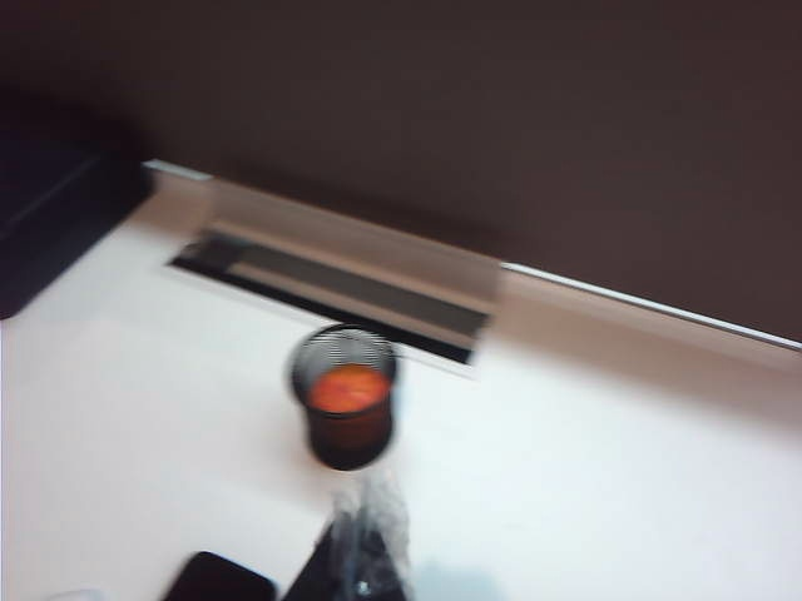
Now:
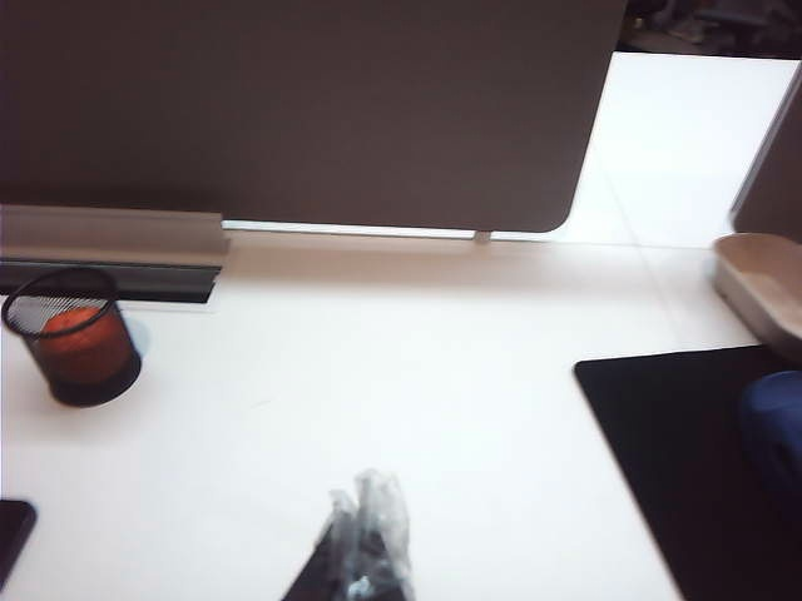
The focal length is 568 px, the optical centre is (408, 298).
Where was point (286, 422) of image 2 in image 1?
[546, 569]
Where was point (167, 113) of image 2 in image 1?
[485, 146]
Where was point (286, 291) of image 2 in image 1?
[559, 372]
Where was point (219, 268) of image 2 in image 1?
[488, 318]
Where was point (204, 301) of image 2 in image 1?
[467, 360]
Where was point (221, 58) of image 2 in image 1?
[575, 101]
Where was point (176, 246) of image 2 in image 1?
[445, 278]
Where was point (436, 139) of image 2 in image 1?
out of view
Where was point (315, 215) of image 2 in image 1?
[612, 284]
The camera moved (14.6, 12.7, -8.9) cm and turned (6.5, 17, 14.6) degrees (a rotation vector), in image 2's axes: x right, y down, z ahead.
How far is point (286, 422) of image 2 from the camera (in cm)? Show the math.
In image 1: (546, 569)
Lens distortion: small
Without the rotation = (546, 569) rotated by (-6.5, -17, -14.6) degrees = (452, 614)
Shift in y = 614 - 422 = 192 px
Pixels from centre = 614 - 298 = 316 px
Depth = (focal length × move down - pixels from centre × move ahead) / shift = (568 × 12.7 - 316 × (-8.9)) / 192 = (7213.6 - (-2812.4)) / 192 = 10026 / 192 = 52.2 cm
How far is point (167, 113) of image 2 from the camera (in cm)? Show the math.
In image 1: (485, 146)
Lens distortion: small
Without the rotation = (485, 146) rotated by (-6.5, -17, -14.6) degrees = (285, 219)
Shift in x = 285 - 167 = 118 px
Pixels from centre = 285 - 408 = -123 px
Depth = (focal length × move right - pixels from centre × move ahead) / shift = (568 × 14.6 - (-123) × (-8.9)) / 118 = (8292.8 - 1094.7) / 118 = 7198.1 / 118 = 61.0 cm
